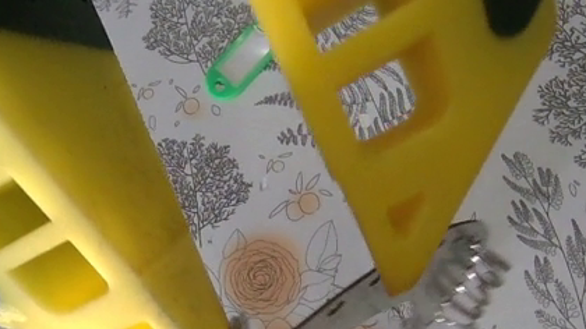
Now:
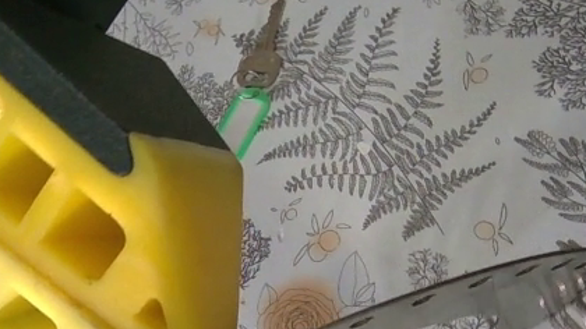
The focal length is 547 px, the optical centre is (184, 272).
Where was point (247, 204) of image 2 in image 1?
[236, 143]
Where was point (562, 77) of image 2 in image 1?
[559, 110]
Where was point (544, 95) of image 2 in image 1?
[539, 122]
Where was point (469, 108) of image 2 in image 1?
hidden
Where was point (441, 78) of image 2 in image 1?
hidden
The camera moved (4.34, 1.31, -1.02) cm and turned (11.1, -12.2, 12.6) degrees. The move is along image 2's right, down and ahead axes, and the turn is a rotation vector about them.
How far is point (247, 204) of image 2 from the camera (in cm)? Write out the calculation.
In image 1: (236, 143)
Lens distortion: small
With the camera's turn undone = (236, 143) rotated by (-11.1, 12.2, -12.6) degrees = (335, 227)
Shift in x = 335 - 247 = 88 px
Pixels from centre = 335 - 184 = 151 px
Depth = (focal length * move right - pixels from centre * move ahead) / shift = (547 * 4.34 - 151 * (-1.02)) / 88 = (2373.98 - (-154.02)) / 88 = 2528 / 88 = 28.7 cm
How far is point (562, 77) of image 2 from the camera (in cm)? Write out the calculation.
In image 1: (559, 110)
Lens distortion: too large to triangulate
Estimated depth ≈ 23.0 cm
